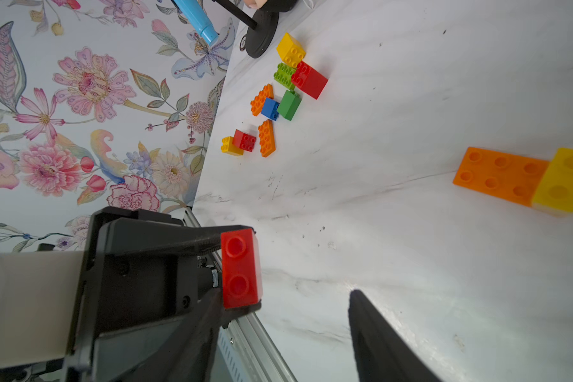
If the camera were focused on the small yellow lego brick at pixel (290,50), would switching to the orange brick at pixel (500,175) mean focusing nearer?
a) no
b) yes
b
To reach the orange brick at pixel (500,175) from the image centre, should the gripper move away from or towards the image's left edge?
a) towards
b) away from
b
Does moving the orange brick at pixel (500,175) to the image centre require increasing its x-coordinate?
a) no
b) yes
a
